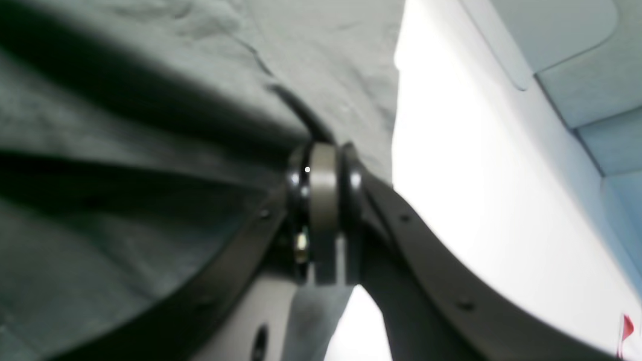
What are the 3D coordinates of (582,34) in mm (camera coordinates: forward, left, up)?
(376, -302, 169)

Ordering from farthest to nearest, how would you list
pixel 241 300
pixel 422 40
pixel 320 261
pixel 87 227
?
pixel 422 40, pixel 87 227, pixel 320 261, pixel 241 300

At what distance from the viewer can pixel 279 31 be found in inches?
8.63

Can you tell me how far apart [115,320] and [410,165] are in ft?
0.693

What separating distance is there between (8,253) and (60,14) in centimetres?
10.8

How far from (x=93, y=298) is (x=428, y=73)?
289mm

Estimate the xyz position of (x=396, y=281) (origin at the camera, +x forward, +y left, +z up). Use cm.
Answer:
(7.5, -1.7, -2.3)

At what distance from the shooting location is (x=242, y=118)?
19.2 centimetres

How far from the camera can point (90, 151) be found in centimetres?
15.1

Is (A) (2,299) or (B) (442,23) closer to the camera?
(A) (2,299)

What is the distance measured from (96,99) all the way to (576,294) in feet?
1.625

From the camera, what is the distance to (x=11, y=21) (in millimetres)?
146

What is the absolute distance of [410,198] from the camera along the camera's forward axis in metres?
0.253

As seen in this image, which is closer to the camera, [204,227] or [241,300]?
[241,300]

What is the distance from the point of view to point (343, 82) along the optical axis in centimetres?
23.7

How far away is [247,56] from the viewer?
0.202 meters

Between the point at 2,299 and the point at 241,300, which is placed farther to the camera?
the point at 2,299

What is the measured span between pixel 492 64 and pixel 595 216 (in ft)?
0.936

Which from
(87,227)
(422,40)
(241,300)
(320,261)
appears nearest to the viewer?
(241,300)

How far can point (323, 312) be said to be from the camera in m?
0.191

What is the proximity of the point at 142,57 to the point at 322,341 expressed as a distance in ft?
0.590

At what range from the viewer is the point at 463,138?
30.7cm

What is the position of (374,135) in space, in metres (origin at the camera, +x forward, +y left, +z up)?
(0.241, -0.039, 0.033)
